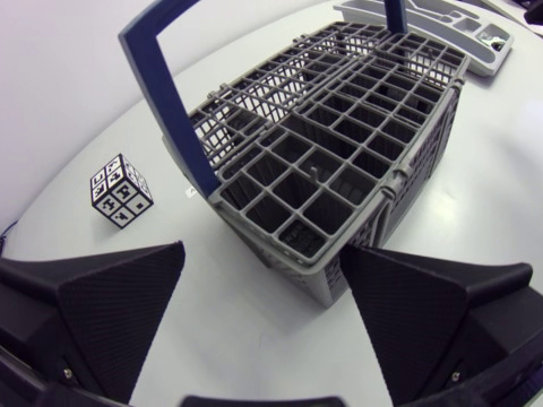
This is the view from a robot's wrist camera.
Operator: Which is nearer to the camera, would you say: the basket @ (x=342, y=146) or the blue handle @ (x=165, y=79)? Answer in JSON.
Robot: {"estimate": "blue handle"}
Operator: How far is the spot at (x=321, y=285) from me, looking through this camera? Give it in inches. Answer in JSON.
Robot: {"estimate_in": 4.9}
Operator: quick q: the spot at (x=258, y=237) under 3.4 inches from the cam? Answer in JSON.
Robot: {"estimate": false}
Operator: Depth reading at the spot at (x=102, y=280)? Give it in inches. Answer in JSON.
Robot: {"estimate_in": 2.1}
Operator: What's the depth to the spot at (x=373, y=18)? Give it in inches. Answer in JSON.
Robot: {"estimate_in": 14.3}
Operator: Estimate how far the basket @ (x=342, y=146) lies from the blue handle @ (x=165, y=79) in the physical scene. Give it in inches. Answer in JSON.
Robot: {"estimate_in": 3.7}
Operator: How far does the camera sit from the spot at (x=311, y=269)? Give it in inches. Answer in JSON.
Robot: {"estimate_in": 3.9}
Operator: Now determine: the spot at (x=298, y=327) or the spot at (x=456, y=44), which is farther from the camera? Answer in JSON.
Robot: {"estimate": "spot at (x=456, y=44)"}
